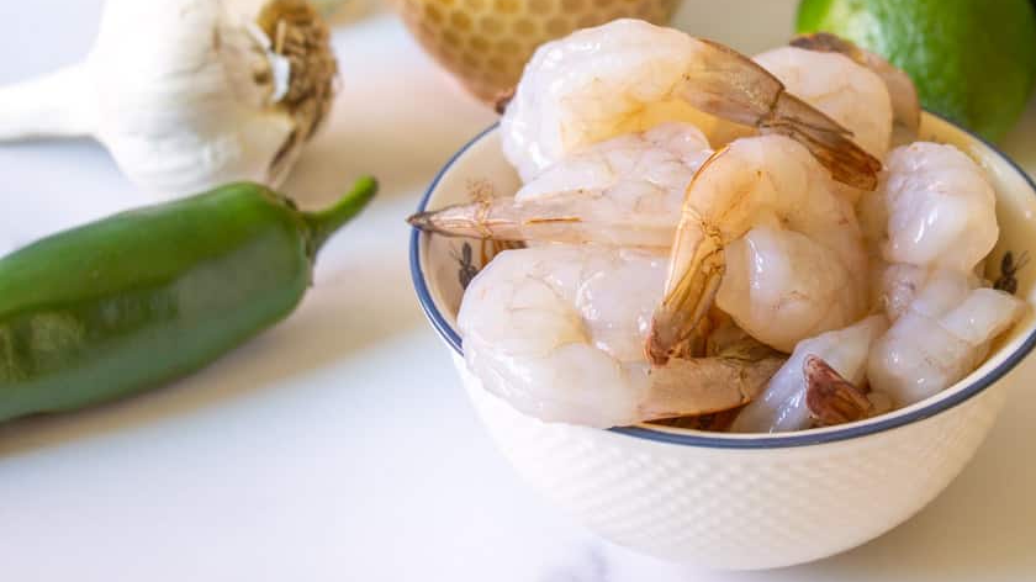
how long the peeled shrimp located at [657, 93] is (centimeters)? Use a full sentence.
Along its longest axis, the peeled shrimp located at [657, 93] measures 7 centimeters.
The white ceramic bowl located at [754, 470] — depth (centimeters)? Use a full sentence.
The estimated depth of the white ceramic bowl located at [754, 470] from the camera is 42 centimeters.
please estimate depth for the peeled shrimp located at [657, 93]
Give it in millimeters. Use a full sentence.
The camera is separated from the peeled shrimp located at [657, 93] by 462 millimeters.
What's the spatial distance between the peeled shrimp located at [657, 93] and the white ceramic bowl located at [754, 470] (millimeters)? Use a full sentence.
Measured in 3D, the distance from the peeled shrimp located at [657, 93] to the white ceramic bowl located at [754, 470] is 76 millimeters.
